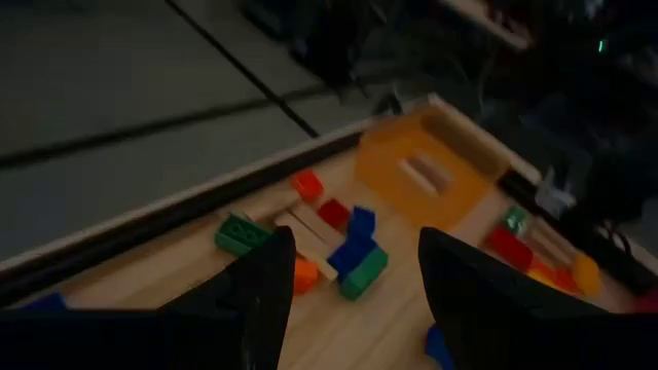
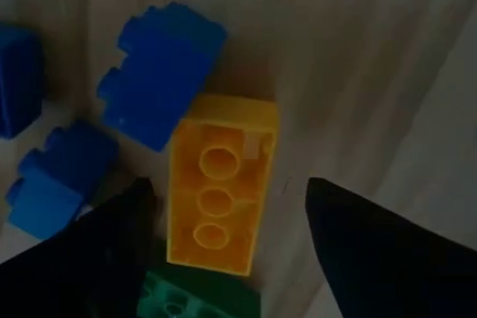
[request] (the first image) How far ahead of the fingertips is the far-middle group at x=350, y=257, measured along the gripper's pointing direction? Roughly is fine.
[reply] Roughly 0.23 m
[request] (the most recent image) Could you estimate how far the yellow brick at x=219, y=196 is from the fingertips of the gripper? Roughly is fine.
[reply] Roughly 0.01 m
